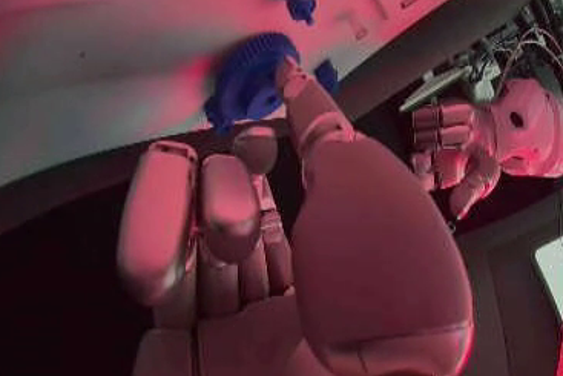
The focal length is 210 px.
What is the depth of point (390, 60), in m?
0.273
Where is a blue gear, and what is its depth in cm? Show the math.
Location: (246, 82)
Opposite edges: (236, 120), (274, 33)
Apparent size = √((274 - 236)² + (120 - 33)²) = 95 px
Physical size ≈ 5.4 cm
Distance = focal length · physical size / apparent size = 210 · 5.4 / 95 = 11.9 cm
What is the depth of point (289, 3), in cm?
8.5
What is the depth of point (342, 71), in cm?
22.6
